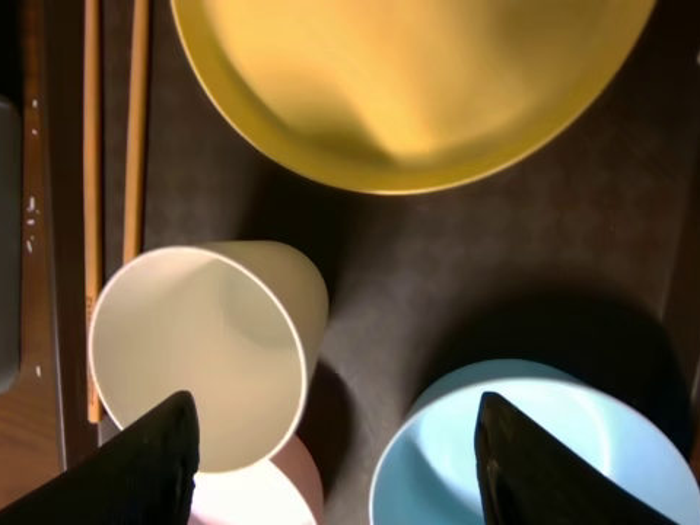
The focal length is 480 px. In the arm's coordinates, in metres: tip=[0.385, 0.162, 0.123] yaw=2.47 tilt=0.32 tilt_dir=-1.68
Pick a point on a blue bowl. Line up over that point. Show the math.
Blue bowl: pixel (425, 487)
Where the gripper would land: (382, 292)
Offset right in the picture ≈ 0.023 m
Offset up in the picture ≈ -0.092 m
Picture right, in the arm's axes = (cos(yaw), sin(yaw)) = (cos(2.47), sin(2.47)) = (-0.783, 0.622)
Picture up, in the arm's axes = (-sin(yaw), cos(yaw)) = (-0.622, -0.783)
Move = offset right × picture right + offset up × picture up = 0.023 × (-0.783, 0.622) + (-0.092) × (-0.622, -0.783) = (0.039, 0.086) m
Goal = tip + move = (0.385, 0.162) + (0.039, 0.086) = (0.424, 0.248) m
Distance to move = √(0.039² + 0.086²) = 0.094 m
Lined up before moving (within 0.02 m)? 0.094 ≥ 0.02, so no
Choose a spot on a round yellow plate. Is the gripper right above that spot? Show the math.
Round yellow plate: pixel (395, 95)
Where the gripper would land: (382, 292)
Offset right in the picture ≈ 0.004 m
Offset up in the picture ≈ 0.088 m
Picture right, in the arm's axes = (cos(yaw), sin(yaw)) = (cos(2.47), sin(2.47)) = (-0.783, 0.622)
Picture up, in the arm's axes = (-sin(yaw), cos(yaw)) = (-0.622, -0.783)
Move = offset right × picture right + offset up × picture up = 0.004 × (-0.783, 0.622) + 0.088 × (-0.622, -0.783) = (-0.058, -0.066) m
Goal = tip + move = (0.385, 0.162) + (-0.058, -0.066) = (0.327, 0.096) m
Distance to move = √((-0.058)² + (-0.066)²) = 0.088 m
Lined up (within 0.02 m)? 0.088 ≥ 0.02, so no
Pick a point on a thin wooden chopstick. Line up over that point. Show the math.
Thin wooden chopstick: pixel (91, 45)
Where the gripper would land: (382, 292)
Offset right in the picture ≈ -0.141 m
Offset up in the picture ≈ 0.116 m
Picture right, in the arm's axes = (cos(yaw), sin(yaw)) = (cos(2.47), sin(2.47)) = (-0.783, 0.622)
Picture up, in the arm's axes = (-sin(yaw), cos(yaw)) = (-0.622, -0.783)
Move = offset right × picture right + offset up × picture up = -0.141 × (-0.783, 0.622) + 0.116 × (-0.622, -0.783) = (0.038, -0.179) m
Goal = tip + move = (0.385, 0.162) + (0.038, -0.179) = (0.423, -0.017) m
Distance to move = √(0.038² + (-0.179)²) = 0.183 m
Lined up before moving (within 0.02 m)? 0.183 ≥ 0.02, so no
